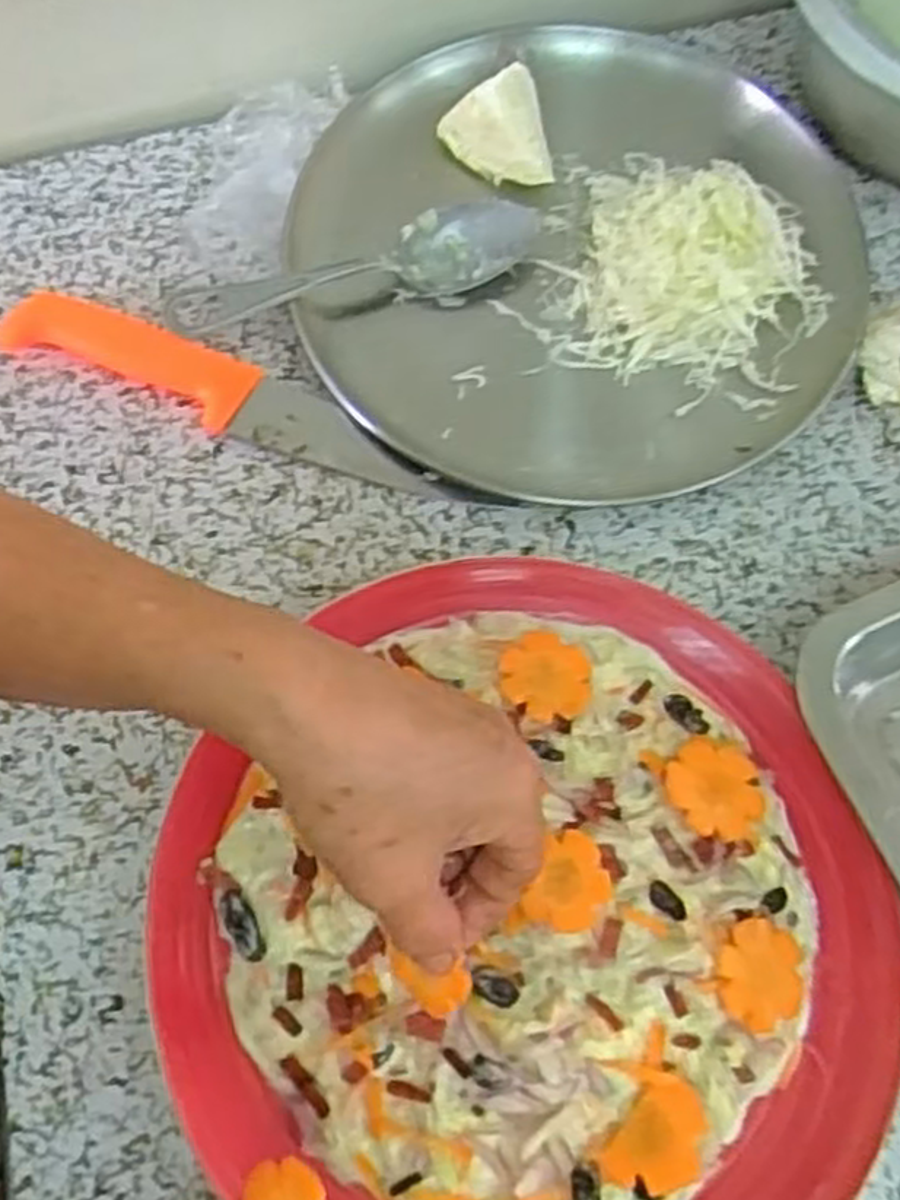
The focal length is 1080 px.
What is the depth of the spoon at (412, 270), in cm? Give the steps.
Opposite edges: (166, 315), (540, 232)
Physical size across the view ≈ 18.7 cm
Size in the image = √((540 - 166)² + (315 - 232)²) = 383 px
Distance from the camera = focal length · physical size / size in the image = 1080 · 18.7 / 383 = 52.7 cm
